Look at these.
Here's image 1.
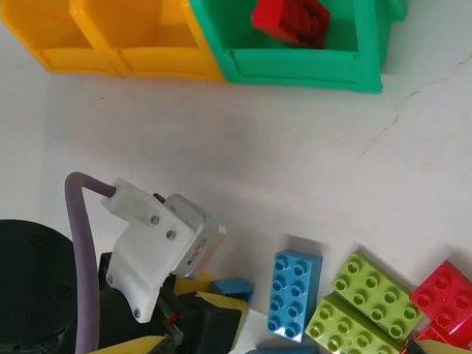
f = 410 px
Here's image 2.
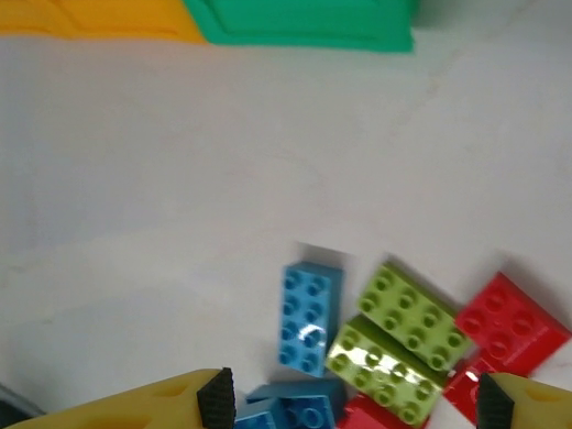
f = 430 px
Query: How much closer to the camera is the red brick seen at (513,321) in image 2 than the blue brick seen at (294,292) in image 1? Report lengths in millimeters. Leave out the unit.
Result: 97
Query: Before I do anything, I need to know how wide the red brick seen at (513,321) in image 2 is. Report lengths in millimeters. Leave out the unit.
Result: 44
